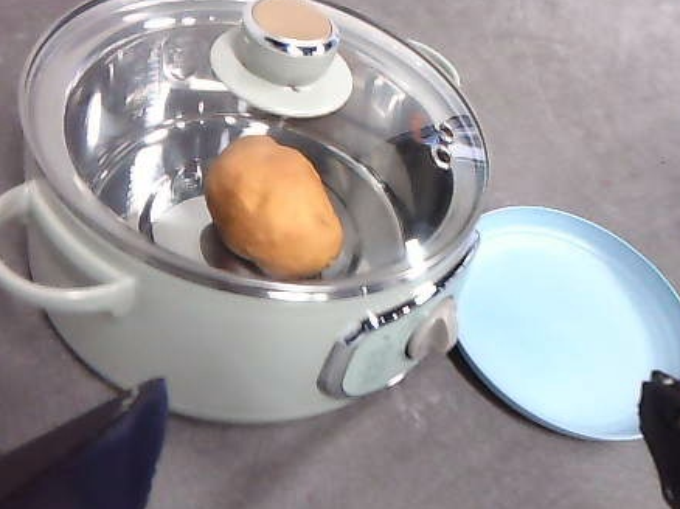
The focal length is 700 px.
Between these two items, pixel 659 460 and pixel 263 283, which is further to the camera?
pixel 263 283

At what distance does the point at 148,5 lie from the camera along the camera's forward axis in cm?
41.4

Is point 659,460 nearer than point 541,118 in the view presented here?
Yes

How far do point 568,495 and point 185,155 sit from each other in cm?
32.2

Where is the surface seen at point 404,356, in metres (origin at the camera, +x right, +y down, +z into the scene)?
(0.034, 0.055, 0.376)

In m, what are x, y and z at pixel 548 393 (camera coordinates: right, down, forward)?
(0.140, 0.094, 0.464)

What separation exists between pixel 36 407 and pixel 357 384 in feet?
0.570

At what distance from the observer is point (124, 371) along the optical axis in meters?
0.368

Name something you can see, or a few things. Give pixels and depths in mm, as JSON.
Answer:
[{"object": "lid", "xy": [131, 69], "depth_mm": 412}, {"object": "potato", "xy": [274, 207], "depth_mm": 396}]

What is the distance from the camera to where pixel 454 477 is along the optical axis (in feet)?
1.374

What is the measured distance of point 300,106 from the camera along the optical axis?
34.3cm

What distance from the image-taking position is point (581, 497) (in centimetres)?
42.7

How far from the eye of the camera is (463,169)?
0.406m

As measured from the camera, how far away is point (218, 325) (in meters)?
0.319

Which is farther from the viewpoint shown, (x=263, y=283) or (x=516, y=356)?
(x=516, y=356)

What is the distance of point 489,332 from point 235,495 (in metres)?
0.203

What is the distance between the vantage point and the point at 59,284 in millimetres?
351

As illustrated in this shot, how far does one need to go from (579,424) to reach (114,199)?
323mm
